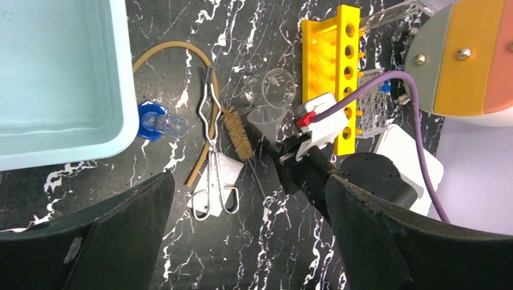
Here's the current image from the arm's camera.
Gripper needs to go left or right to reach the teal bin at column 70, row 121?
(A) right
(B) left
(B) left
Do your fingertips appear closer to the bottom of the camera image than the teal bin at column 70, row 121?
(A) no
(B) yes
(B) yes
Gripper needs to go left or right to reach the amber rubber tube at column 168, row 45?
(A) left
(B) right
(A) left
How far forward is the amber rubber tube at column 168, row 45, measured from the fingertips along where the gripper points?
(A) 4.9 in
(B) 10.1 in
(B) 10.1 in
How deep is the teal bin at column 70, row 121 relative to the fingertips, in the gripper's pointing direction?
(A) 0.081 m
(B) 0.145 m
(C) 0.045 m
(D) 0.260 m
(B) 0.145 m
